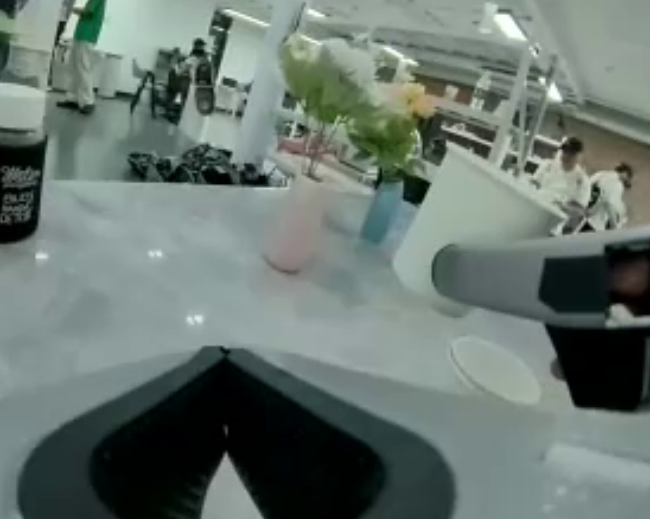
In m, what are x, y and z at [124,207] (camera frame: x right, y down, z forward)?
(-0.275, -0.064, 0.441)

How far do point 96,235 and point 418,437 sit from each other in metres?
0.404

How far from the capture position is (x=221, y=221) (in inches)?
20.81

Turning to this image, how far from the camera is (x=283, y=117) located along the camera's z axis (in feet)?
10.508

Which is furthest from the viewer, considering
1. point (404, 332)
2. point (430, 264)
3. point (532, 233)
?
point (404, 332)

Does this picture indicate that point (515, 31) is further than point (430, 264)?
Yes

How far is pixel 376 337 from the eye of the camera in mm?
419

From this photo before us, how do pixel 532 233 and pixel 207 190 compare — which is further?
pixel 207 190

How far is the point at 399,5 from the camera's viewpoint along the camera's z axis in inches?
148.90

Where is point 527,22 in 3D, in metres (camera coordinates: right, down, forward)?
(2.244, -2.253, 3.114)

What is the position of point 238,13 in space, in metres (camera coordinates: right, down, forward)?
(-1.161, -3.718, 4.467)

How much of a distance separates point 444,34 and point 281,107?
164.6 cm

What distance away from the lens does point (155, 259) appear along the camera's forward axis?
37.6 centimetres

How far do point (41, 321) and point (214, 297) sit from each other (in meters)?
0.171

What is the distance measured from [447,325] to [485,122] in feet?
5.687

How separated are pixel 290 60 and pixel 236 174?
2463mm

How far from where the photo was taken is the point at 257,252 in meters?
0.488

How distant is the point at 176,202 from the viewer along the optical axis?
20.63 inches

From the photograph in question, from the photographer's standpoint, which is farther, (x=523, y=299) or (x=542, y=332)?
(x=542, y=332)

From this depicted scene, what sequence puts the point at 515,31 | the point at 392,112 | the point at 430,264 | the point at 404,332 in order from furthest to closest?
the point at 515,31 > the point at 392,112 > the point at 404,332 > the point at 430,264

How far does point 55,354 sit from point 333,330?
269 mm

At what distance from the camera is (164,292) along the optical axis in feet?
1.101

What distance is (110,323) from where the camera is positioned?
0.270m
